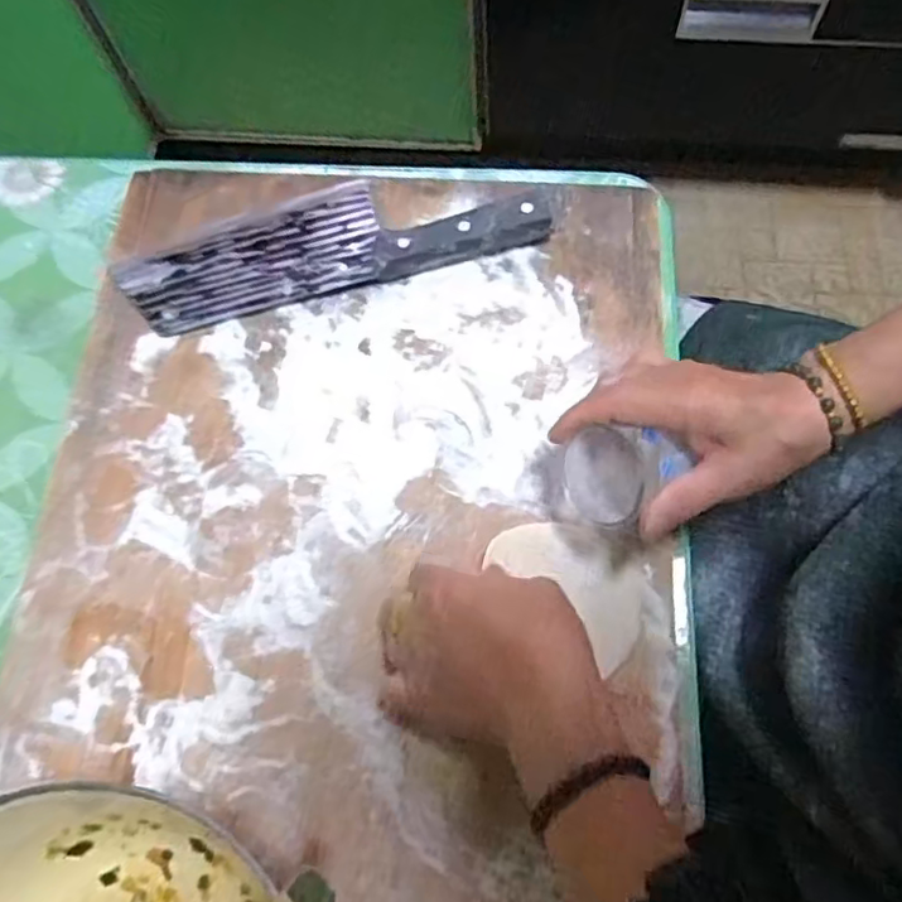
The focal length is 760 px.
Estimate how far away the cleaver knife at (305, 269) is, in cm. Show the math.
Opposite edges: (129, 303), (543, 202)
Physical size parallel to the image plane ≈ 27.7 cm
Apparent size = √((543 − 129)² + (303 − 202)²) = 426 px
Depth = focal length × physical size / apparent size = 760 × 27.7 / 426 = 49.4 cm
